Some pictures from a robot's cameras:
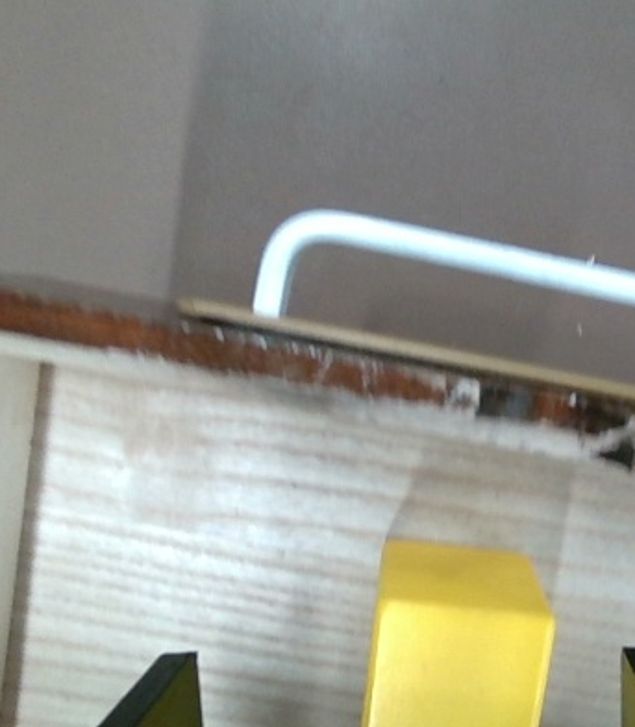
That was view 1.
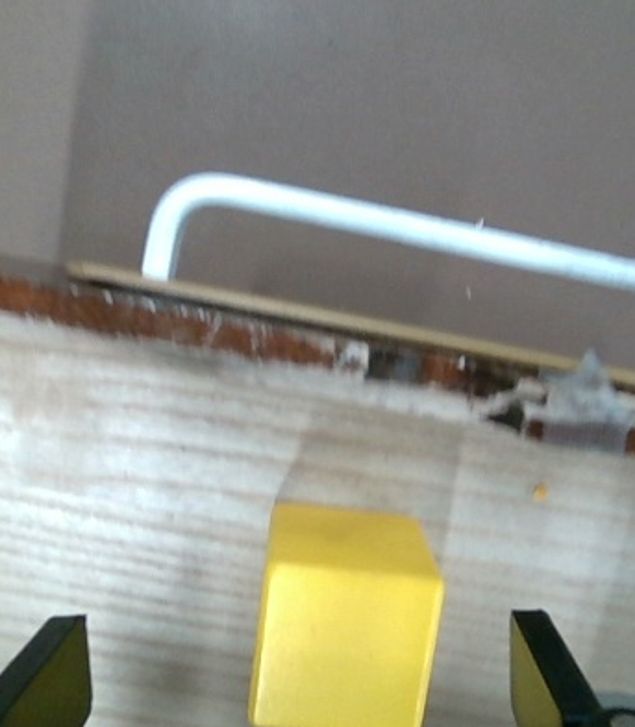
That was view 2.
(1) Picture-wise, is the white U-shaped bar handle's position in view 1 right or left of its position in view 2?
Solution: right
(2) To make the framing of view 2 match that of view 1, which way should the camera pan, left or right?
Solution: left
